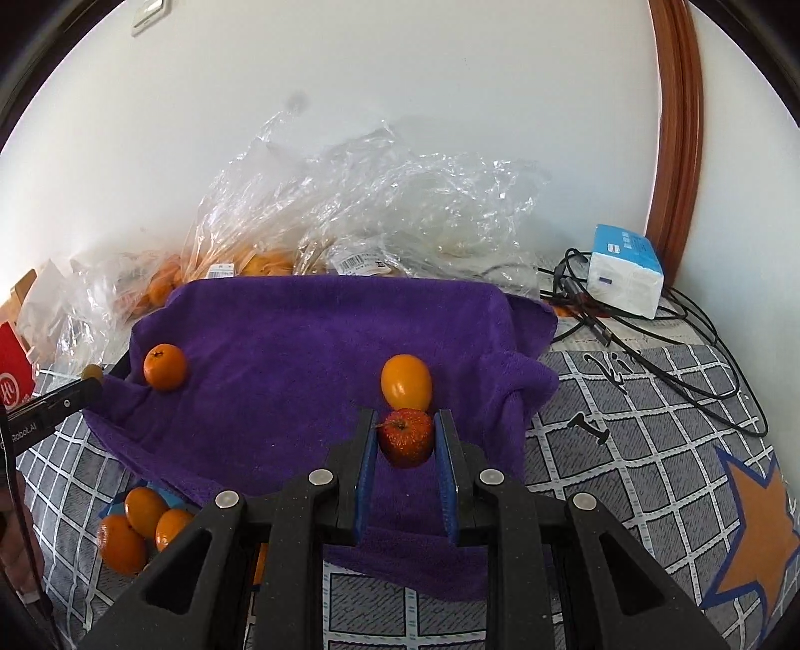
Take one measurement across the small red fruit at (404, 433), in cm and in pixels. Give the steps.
Real span ≈ 2.3 cm
Endpoints: (402, 409), (409, 468)
Span in the image = √((409 − 402)² + (468 − 409)²) = 59 px
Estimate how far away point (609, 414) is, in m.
0.18
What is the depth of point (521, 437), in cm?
14.2
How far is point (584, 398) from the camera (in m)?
0.19
